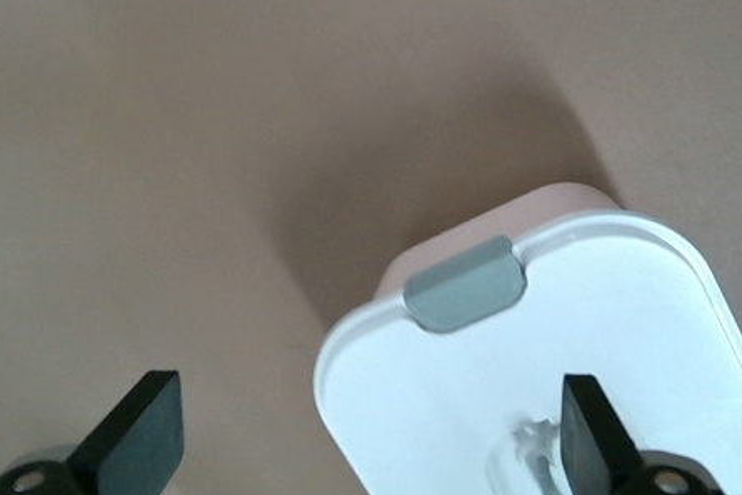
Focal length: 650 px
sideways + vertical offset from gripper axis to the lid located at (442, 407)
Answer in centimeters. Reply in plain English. In the gripper frame, pointing the fingers straight at the lid located at (442, 407) calls for a shift of 2.7cm right and 9.5cm down.
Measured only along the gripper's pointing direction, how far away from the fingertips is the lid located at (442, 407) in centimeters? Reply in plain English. Only counting the approach direction, the lid located at (442, 407) is forward of the fingertip plane by 19.7cm.
